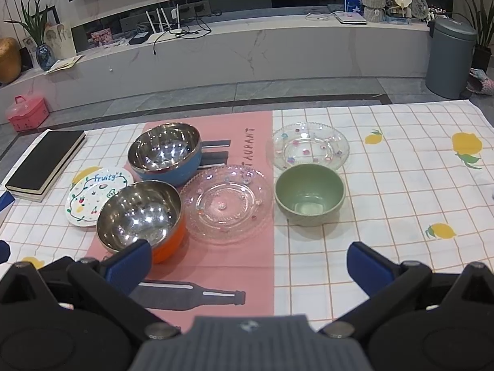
With columns numbered from the left edge, is the column shift that would bring the grey bin seen at <453, 39> to the centre positive or negative? Answer: negative
Which side of the grey bin seen at <453, 39> do I nudge, left or right, so it ends up farther from the middle of the image? Answer: left
